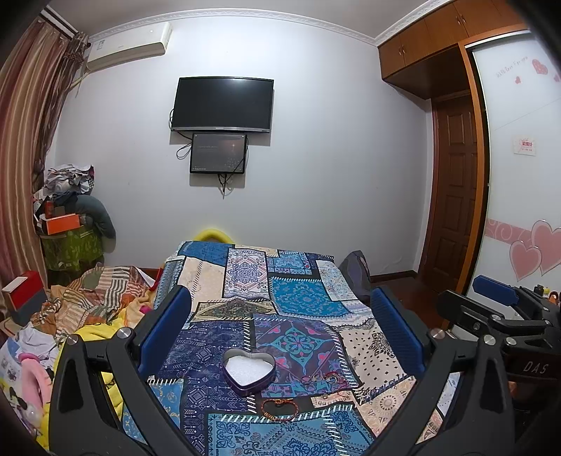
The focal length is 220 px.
Prompt: Which would the camera see as farther away: point (369, 146) or point (142, 107)?
Options: point (142, 107) | point (369, 146)
Response: point (369, 146)

Prompt: Which would the camera see as farther away: point (411, 173) or point (321, 113)?
Options: point (321, 113) | point (411, 173)
Response: point (411, 173)

Prompt: Which would the camera see as farther away: point (154, 173) or point (403, 146)?
Options: point (154, 173) | point (403, 146)
Response: point (403, 146)

Prompt: need distance point (321, 113) to point (154, 173)
Options: 2.5 feet | 4.6 feet
Response: 4.6 feet

Prompt: Depth to point (382, 277), please.
Options: 3.3 feet | 6.6 feet
Response: 6.6 feet

Prompt: Tell me how far it is between point (411, 173) and point (403, 146).
Options: 0.2 feet | 0.9 feet | 0.1 feet | 0.4 feet
Response: 0.9 feet

